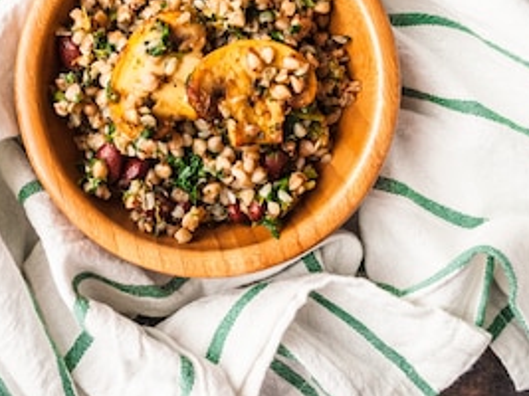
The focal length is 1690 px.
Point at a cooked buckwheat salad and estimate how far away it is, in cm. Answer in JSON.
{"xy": [205, 86], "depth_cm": 76.0}
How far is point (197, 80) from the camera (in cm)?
75.8
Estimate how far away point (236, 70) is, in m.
0.760
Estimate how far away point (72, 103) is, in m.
0.798
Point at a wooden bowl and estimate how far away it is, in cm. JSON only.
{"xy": [349, 131], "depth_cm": 80.6}
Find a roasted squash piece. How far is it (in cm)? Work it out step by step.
Position in the image: (155, 72)
Edge pixels: (123, 135), (187, 12)
Span in the image = √((187 - 123)² + (135 - 12)²) = 139 px
Physical span ≈ 6.2 cm
Depth = focal length × physical span / span in the image = 1690 × 6.2 / 139 = 75.4 cm
